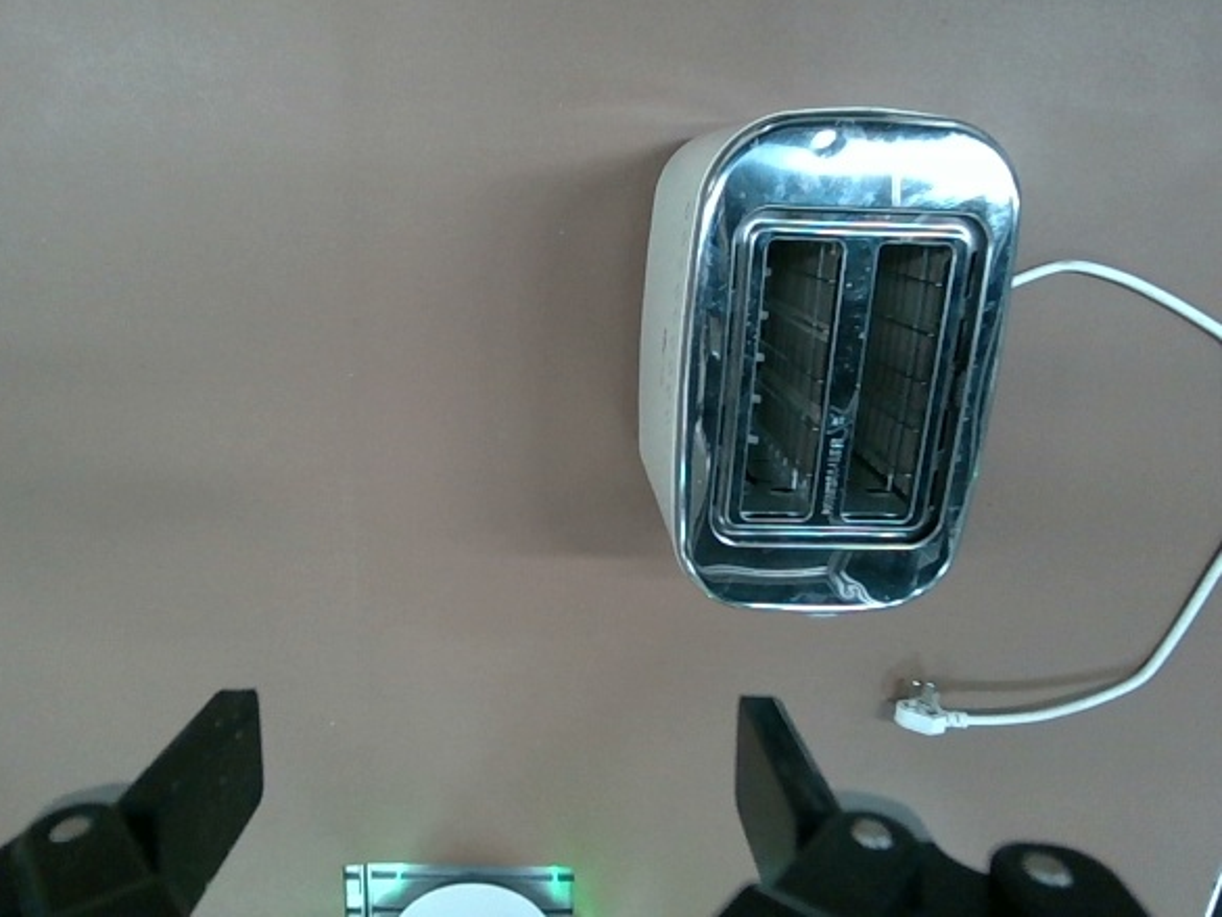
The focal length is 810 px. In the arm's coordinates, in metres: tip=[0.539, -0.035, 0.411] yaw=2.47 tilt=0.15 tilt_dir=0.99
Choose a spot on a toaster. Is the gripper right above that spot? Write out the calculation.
Toaster: pixel (838, 385)
Spot straight below the gripper: (528, 351)
Error right in the picture ~ 0.151 m
Error up in the picture ~ 0.013 m (measured in the arm's xy plane; from this camera angle, the point appears below the landing spot)
Picture right, in the arm's axes = (cos(yaw), sin(yaw)) = (cos(2.47), sin(2.47)) = (-0.783, 0.622)
Picture up, in the arm's axes = (-sin(yaw), cos(yaw)) = (-0.622, -0.783)
Move = error right * picture right + error up * picture up = 0.151 * (-0.783, 0.622) + 0.013 * (-0.622, -0.783) = (-0.126, 0.084) m
Target = tip + move = (0.539, -0.035) + (-0.126, 0.084) = (0.413, 0.049) m
Length of the move = sqrt((-0.126)**2 + 0.084**2) = 0.151 m
Lined up (within 0.02 m)? 0.151 >= 0.02, so no
